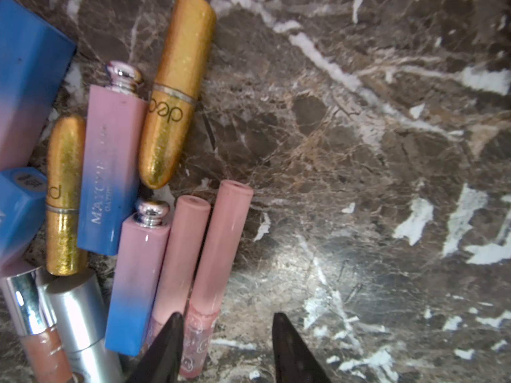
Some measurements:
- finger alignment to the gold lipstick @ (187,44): 0.016 m left and 0.099 m up
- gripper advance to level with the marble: 0.050 m
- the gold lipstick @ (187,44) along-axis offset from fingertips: 0.043 m
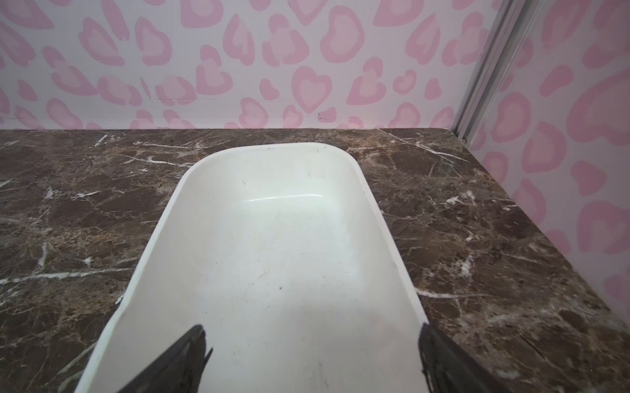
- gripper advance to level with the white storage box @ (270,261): 0.105 m
